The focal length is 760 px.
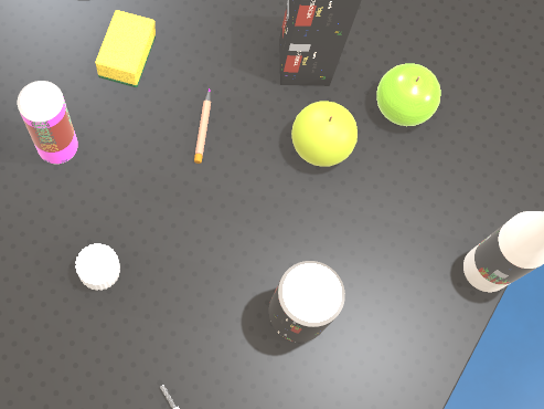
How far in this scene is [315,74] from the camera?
1.021 meters

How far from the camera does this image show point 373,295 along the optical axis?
0.960 meters

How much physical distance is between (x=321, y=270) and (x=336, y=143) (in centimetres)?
18.0

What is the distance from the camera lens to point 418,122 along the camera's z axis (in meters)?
1.005

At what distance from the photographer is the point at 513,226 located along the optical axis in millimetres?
850

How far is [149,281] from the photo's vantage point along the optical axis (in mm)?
934

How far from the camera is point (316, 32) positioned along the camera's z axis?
0.924 m

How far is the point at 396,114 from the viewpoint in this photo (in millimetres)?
995

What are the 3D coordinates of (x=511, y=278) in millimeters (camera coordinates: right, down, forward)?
(278, 85, 909)

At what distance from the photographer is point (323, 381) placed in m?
0.917

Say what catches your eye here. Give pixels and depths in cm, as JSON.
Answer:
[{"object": "can", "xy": [306, 301], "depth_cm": 83.5}, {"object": "sponge", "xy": [126, 49], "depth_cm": 99.4}, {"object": "box", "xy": [319, 13], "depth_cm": 88.6}]

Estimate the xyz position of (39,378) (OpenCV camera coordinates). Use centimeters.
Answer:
(-27.5, 20.6, 88.1)
